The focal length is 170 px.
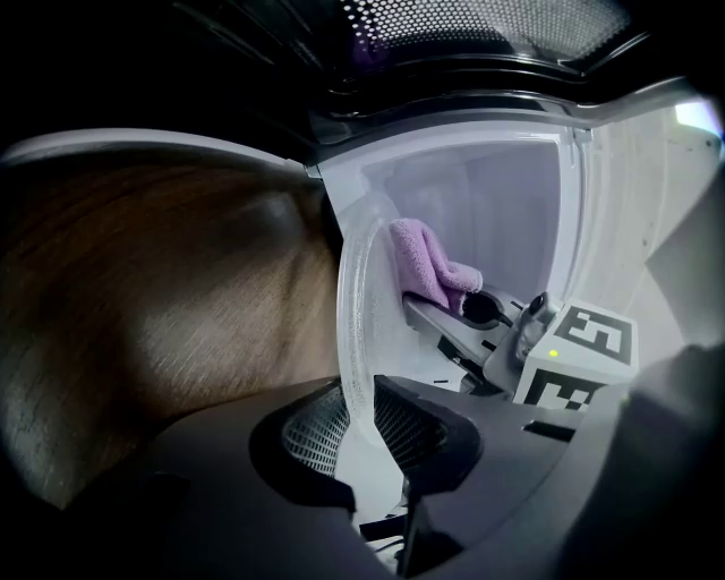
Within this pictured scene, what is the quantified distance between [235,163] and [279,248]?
0.191 ft

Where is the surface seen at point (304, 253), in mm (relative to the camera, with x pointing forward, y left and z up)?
(129, 46, 32)

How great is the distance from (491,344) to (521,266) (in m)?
0.216

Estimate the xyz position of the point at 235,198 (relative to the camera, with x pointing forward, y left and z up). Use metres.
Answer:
(0.073, 0.068, 0.051)

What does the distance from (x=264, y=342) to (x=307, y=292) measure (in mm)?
53

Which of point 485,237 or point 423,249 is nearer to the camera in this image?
point 423,249

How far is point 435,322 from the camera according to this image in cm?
13.8

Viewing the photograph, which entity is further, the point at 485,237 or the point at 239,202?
the point at 485,237

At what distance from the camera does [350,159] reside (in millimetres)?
115

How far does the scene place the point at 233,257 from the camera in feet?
0.239

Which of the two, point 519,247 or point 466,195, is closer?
point 519,247

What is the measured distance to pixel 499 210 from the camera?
0.244 meters

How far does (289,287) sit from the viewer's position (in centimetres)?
11.0

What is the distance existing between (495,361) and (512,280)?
0.800ft

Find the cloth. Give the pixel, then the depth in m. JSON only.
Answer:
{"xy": [428, 263], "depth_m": 0.140}

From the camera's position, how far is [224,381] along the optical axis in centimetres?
6.0

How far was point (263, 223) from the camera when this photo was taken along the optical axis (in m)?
0.092

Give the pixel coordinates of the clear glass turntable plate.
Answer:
(354, 305)

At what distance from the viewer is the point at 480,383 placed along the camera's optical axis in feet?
0.351
